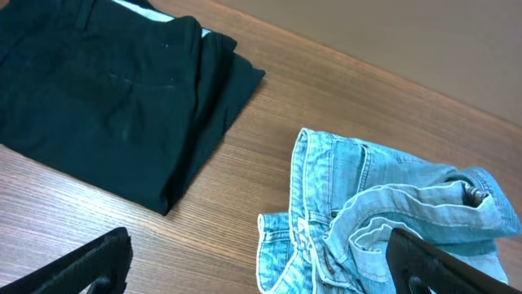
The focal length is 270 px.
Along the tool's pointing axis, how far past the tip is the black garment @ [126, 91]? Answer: Roughly 0.246 meters
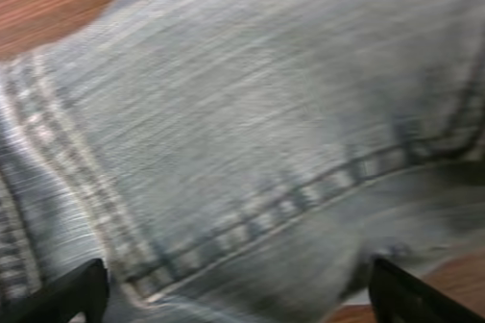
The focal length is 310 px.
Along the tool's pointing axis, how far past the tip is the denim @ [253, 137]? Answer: Roughly 0.057 meters
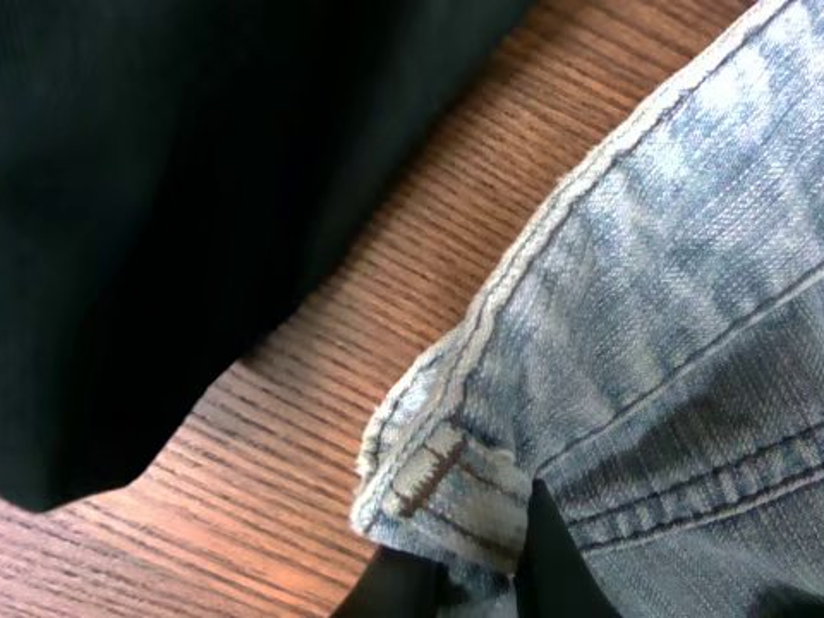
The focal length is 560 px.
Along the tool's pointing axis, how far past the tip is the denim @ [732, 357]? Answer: Roughly 0.013 meters
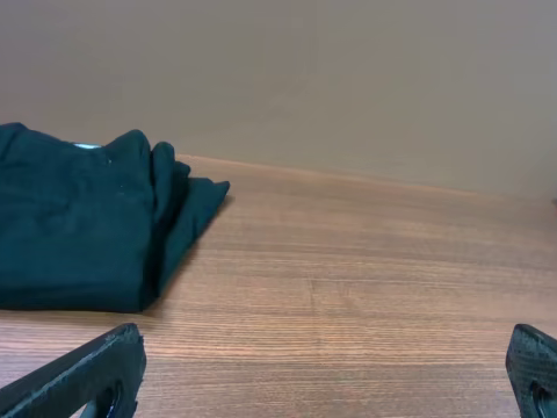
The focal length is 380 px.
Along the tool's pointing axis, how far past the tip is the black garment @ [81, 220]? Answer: Roughly 0.225 meters
